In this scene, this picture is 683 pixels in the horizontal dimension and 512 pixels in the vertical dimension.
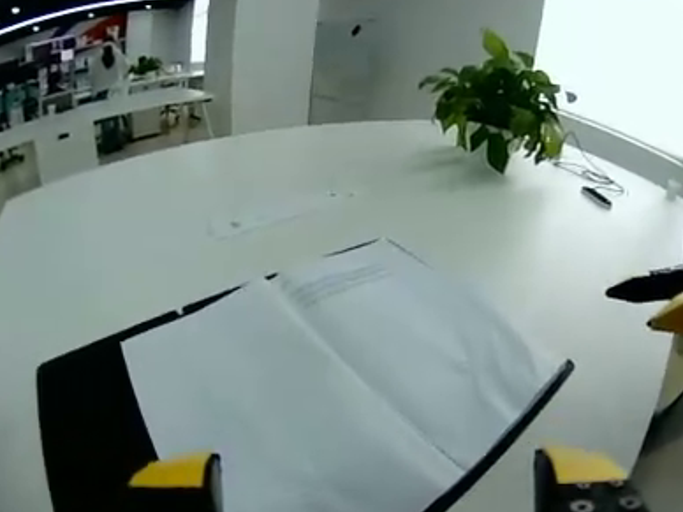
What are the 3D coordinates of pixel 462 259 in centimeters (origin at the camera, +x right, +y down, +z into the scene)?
(17.1, 0.4, 50.9)

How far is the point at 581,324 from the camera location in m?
0.395

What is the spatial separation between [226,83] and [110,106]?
910 millimetres

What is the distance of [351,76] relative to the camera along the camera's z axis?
3.155 m

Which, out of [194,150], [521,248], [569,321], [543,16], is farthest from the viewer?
[543,16]

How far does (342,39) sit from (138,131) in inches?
111.15

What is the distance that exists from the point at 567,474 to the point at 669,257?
34.59 inches

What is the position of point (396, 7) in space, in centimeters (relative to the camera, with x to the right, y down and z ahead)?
(40.9, -212.1, 261.3)

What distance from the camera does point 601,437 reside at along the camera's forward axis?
0.827 feet

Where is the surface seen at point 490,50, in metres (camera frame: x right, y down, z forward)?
(0.380, -0.564, 0.827)

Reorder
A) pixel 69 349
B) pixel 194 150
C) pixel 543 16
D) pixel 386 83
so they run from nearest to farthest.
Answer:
pixel 69 349
pixel 194 150
pixel 543 16
pixel 386 83

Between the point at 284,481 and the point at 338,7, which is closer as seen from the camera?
the point at 284,481

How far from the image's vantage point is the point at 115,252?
0.482 metres

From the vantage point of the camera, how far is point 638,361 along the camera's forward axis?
335mm

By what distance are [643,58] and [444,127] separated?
1.775 meters

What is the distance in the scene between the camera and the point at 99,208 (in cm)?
61.9

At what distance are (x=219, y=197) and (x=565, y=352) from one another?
1.979 feet

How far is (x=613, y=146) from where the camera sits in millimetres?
1783

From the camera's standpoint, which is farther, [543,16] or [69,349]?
[543,16]

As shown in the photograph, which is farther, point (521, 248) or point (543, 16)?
point (543, 16)

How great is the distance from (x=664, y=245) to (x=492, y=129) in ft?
1.772

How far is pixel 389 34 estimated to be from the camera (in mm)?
2756

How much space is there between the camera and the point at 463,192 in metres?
0.757
